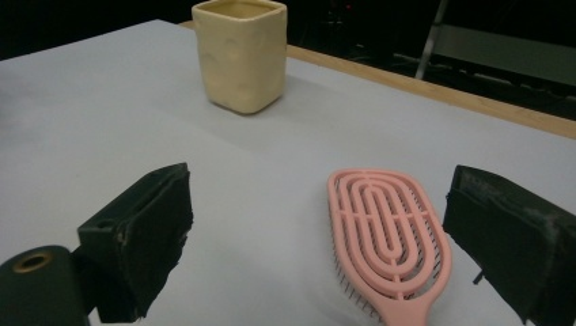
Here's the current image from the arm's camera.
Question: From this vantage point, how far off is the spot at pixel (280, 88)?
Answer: Somewhere near 37.2 centimeters.

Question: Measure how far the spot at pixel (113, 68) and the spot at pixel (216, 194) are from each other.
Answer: About 32.3 centimeters, straight-line.

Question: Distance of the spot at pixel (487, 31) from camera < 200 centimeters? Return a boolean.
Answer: true

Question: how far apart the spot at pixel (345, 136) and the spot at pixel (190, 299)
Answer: Roughly 22.3 centimeters in a straight line.

